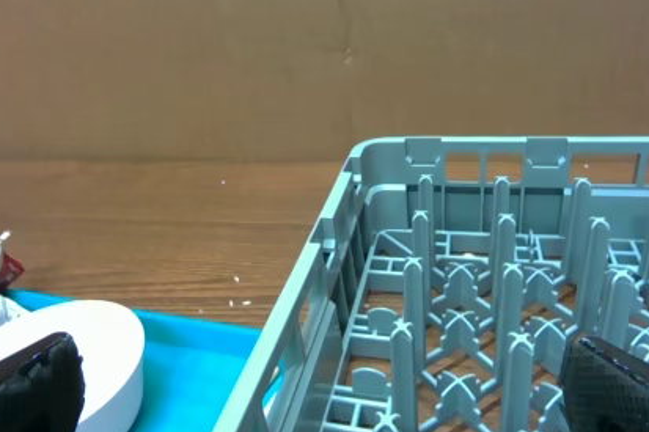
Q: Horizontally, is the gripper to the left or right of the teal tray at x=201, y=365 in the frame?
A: Right
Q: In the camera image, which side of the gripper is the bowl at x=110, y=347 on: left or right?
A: Left
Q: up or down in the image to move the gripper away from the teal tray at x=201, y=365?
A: Up
